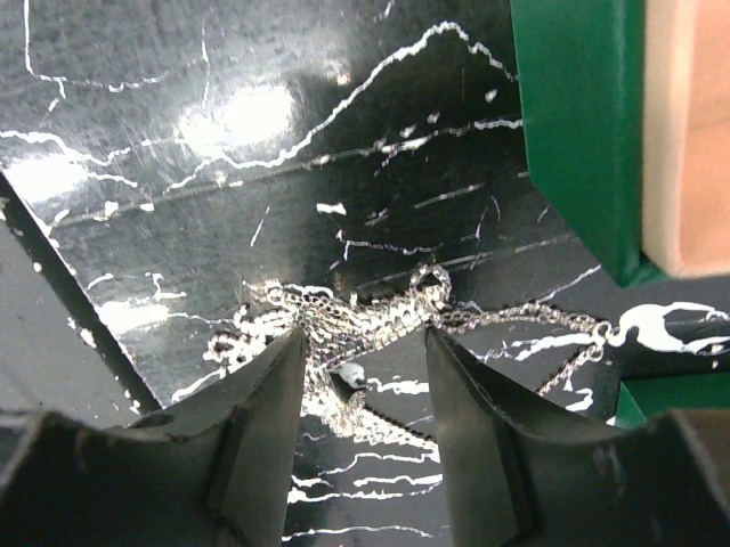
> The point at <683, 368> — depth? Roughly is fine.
15 centimetres
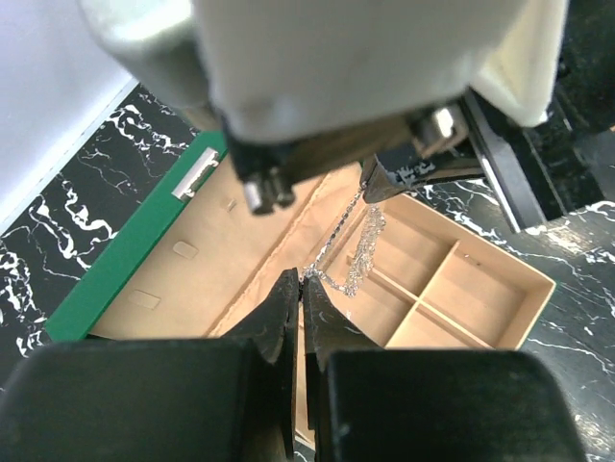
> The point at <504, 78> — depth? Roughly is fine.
6 centimetres
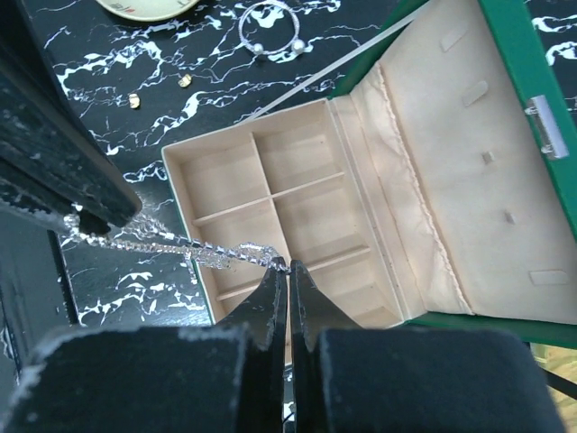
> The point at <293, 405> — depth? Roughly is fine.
6 centimetres
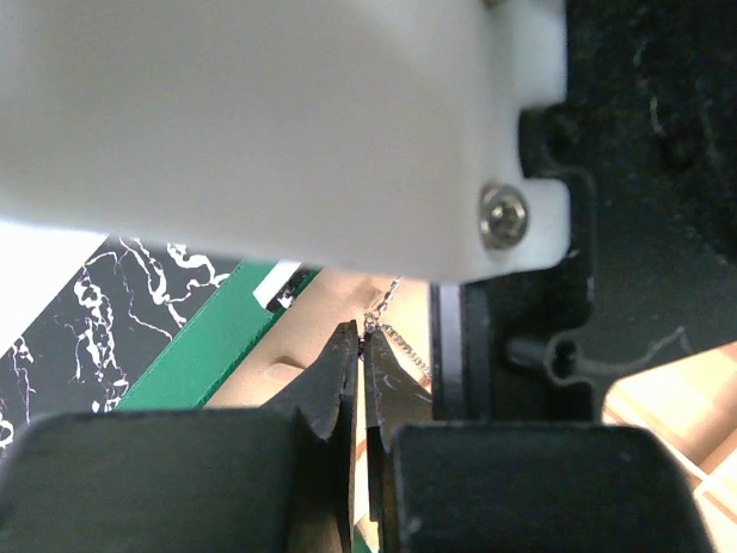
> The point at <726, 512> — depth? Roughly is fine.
24 centimetres
